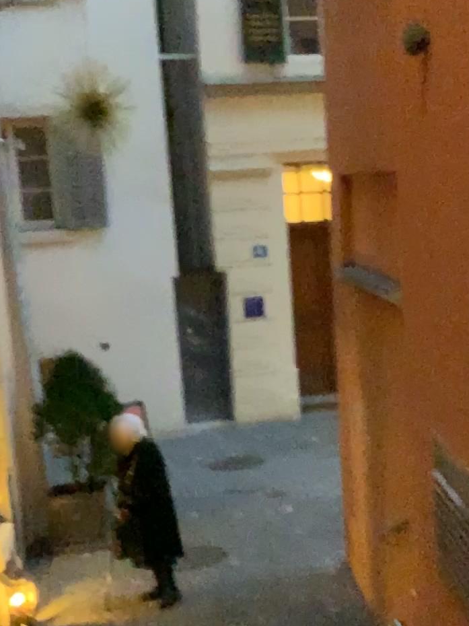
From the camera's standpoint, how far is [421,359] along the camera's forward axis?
2.76m

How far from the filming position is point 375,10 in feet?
10.3

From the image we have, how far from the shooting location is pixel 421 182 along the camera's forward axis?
8.48 feet

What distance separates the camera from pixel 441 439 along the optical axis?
261cm

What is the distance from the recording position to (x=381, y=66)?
10.2 feet

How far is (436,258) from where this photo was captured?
2.53 metres
